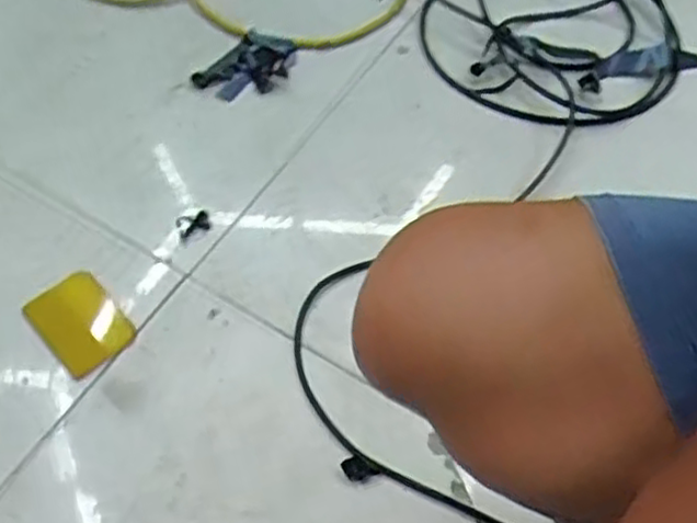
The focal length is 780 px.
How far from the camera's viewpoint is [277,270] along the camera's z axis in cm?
81.4

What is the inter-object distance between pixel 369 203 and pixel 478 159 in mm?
136

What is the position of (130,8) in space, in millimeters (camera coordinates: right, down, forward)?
(-283, -329, 1006)

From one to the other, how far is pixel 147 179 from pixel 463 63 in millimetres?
402

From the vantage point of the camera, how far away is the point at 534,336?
368 mm

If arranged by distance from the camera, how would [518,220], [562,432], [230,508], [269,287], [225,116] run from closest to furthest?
1. [562,432]
2. [518,220]
3. [230,508]
4. [269,287]
5. [225,116]

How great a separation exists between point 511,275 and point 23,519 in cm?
49.5

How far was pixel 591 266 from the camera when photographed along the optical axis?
38.2 cm

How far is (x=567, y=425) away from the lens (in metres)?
0.357

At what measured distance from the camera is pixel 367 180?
0.871m

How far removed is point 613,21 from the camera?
3.317 feet

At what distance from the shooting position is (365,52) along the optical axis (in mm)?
965

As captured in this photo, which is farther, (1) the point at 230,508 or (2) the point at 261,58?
(2) the point at 261,58

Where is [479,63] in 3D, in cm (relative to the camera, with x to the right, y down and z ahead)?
(15.7, -23.9, 95.5)

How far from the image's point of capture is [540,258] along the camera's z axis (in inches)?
15.38

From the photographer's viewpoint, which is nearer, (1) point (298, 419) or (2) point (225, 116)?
(1) point (298, 419)

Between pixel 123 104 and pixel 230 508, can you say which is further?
pixel 123 104

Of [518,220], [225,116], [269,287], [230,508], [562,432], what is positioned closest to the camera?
[562,432]

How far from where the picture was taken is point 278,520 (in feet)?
2.215

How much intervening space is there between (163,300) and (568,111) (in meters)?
0.504

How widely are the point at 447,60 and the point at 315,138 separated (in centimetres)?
19.0

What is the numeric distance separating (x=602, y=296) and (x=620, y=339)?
0.072 feet

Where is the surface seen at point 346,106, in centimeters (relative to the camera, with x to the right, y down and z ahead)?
(-0.2, -18.4, 93.6)
